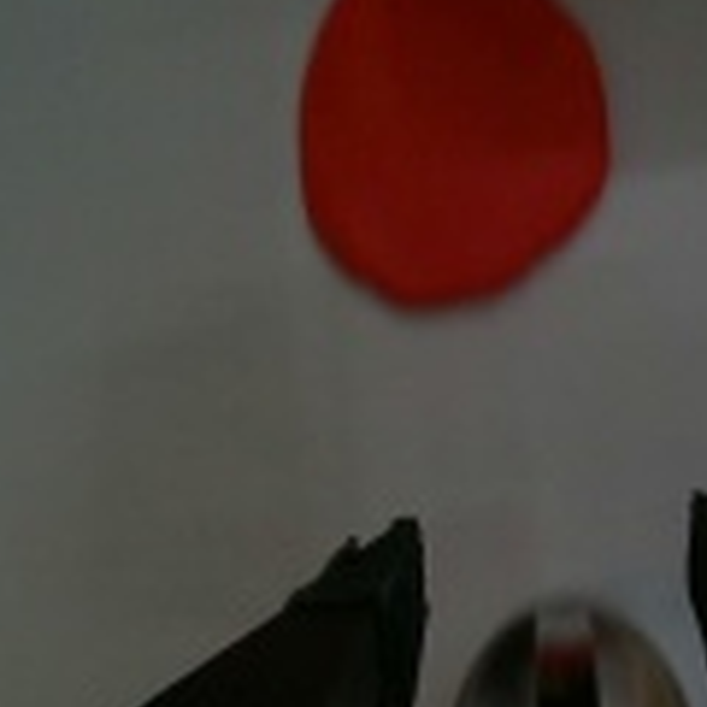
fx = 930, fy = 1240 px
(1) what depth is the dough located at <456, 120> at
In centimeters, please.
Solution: approximately 23.6 centimeters
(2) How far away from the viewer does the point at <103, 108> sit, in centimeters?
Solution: approximately 26.1 centimeters
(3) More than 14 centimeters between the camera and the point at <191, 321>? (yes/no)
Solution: yes
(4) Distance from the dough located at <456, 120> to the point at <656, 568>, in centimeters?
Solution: approximately 9.8 centimeters
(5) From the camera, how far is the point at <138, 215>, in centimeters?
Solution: approximately 25.5 centimeters
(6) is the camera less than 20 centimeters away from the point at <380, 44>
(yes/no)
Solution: no
